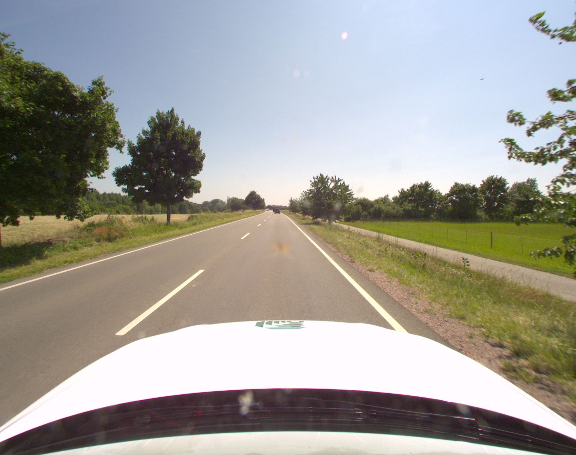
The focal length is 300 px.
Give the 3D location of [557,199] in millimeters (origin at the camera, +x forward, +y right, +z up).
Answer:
(4165, 3618, 387)

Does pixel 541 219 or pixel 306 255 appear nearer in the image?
pixel 541 219

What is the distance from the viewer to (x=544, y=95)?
3026 millimetres

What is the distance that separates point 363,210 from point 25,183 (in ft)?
176

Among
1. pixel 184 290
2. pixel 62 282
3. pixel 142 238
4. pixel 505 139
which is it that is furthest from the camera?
pixel 142 238

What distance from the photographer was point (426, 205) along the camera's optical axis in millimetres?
55958

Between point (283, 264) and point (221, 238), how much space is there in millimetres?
8402

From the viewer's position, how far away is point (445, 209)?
57.2 m

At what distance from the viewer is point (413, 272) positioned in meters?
7.69

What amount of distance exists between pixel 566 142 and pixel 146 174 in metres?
26.8

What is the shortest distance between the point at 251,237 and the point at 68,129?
9.43m

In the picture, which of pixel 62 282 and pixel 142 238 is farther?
pixel 142 238

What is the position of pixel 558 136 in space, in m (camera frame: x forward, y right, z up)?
(3.67, 3.24, 1.08)

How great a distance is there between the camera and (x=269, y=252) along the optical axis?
10.4 metres

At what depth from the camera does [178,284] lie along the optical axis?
6.09 metres

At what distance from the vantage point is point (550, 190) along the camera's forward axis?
5.27 m

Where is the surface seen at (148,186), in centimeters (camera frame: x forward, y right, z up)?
(2224, -1077, 312)

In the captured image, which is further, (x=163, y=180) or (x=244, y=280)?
(x=163, y=180)

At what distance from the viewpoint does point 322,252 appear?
10.3 meters

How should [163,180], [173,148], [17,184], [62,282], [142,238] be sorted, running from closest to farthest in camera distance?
[62,282]
[17,184]
[142,238]
[163,180]
[173,148]

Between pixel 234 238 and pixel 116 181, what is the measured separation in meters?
12.2

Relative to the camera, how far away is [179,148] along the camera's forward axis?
22.6 m

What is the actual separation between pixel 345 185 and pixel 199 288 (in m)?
29.3
